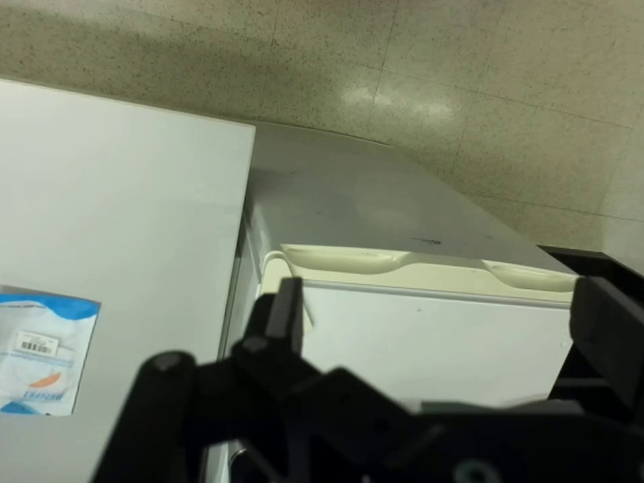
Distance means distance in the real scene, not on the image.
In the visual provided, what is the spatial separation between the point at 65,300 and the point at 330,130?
2.859 feet

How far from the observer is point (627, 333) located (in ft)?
0.415

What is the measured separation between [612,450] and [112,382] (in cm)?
83.9

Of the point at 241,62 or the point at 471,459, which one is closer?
the point at 471,459

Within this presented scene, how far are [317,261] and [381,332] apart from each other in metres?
0.123

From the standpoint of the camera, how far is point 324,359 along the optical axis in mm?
624

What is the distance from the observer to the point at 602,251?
5.743 feet

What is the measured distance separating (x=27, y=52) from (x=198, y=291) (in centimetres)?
84.0

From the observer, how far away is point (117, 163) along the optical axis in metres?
0.680

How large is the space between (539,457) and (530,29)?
61.94 inches

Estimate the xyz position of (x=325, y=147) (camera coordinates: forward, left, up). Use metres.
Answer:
(1.198, -0.008, 0.228)

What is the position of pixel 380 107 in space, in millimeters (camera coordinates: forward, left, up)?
(1402, -167, 383)

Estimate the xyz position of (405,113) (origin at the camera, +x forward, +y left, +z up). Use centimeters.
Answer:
(142.3, -24.4, 37.2)

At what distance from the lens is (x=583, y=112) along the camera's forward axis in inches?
60.24

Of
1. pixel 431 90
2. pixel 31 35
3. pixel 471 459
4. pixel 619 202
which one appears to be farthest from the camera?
pixel 619 202

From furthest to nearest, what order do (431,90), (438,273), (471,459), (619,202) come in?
(619,202) > (431,90) > (438,273) > (471,459)

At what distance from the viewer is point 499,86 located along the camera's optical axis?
1444 mm

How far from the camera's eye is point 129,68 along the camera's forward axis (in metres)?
1.251

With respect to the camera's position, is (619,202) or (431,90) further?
(619,202)

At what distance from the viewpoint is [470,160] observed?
1.516 m

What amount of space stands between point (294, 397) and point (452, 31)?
4.778 ft

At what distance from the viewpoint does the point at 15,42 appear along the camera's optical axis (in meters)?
1.189

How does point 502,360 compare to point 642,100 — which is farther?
point 642,100
